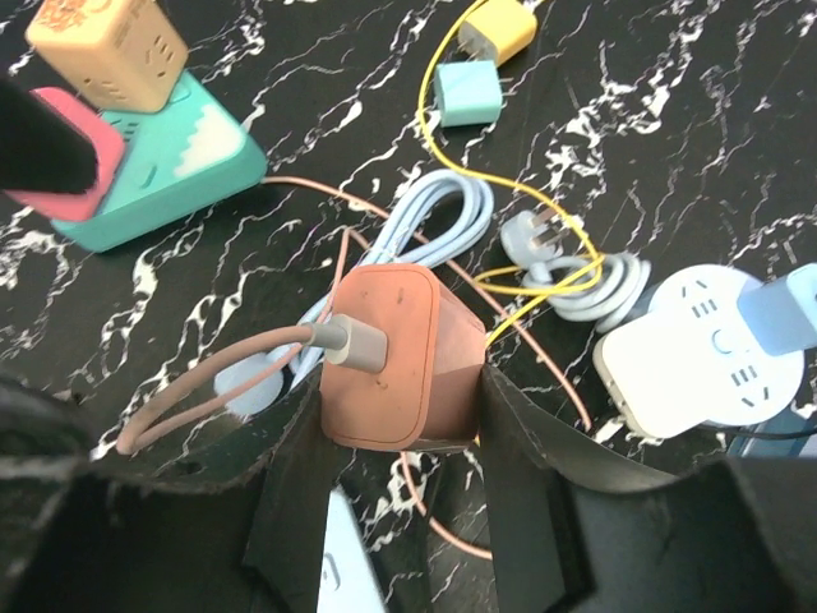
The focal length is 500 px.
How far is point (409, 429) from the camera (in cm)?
10.4
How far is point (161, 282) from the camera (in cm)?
33.2
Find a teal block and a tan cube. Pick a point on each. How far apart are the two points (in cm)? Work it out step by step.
Teal block: at (192, 156), depth ~ 31.0 cm
Tan cube: at (118, 50), depth ~ 28.5 cm
Offset across the image ~ 6.3 cm
Depth offset = 31.0 - 28.5 = 2.5 cm
Distance = sqrt(offset across the image**2 + depth offset**2) = sqrt(6.3**2 + 2.5**2) = 6.8 cm
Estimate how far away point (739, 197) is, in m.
0.366
